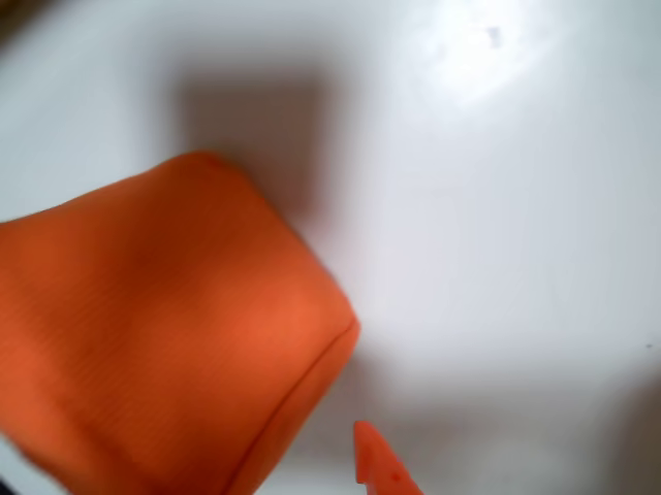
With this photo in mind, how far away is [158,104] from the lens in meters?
0.07

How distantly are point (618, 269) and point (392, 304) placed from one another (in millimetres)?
50

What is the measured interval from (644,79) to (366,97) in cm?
5.0

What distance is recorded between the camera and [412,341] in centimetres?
9.2

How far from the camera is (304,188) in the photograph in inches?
3.11

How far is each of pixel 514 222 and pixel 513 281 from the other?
0.047 feet

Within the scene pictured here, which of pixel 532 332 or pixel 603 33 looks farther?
pixel 532 332

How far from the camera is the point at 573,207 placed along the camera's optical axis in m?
0.07

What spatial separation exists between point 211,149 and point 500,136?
59 millimetres

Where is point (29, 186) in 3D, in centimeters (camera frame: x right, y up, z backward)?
(-7.4, 1.6, -8.8)

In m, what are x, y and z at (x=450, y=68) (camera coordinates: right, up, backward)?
(0.023, 0.034, -0.066)

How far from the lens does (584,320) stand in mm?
84

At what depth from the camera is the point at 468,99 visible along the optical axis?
68mm

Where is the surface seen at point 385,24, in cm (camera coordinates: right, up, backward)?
(1.0, 4.1, -6.5)

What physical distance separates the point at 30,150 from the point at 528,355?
5.13 inches

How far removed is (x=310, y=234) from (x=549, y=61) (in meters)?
0.06

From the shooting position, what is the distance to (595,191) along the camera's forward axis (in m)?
0.07

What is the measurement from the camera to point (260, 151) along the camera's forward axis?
3.01 inches

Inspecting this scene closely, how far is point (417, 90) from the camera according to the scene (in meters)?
0.07
